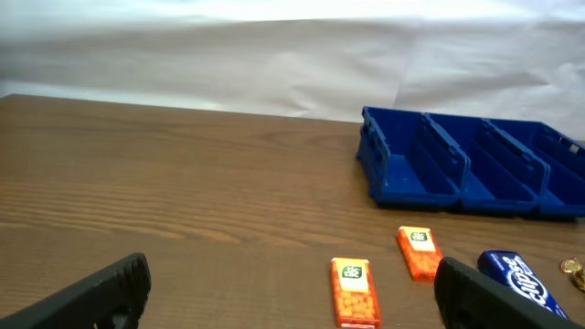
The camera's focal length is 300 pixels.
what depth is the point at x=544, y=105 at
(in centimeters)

That's 58.7 cm.

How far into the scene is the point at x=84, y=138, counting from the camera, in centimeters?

48.5 cm or so.

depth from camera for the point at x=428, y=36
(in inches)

Somewhere near 20.4 in.

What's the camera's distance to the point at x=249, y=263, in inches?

That's 11.9 in.

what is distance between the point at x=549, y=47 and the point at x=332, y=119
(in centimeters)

Estimated: 40.3 cm.

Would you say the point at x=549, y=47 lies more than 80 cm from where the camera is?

no

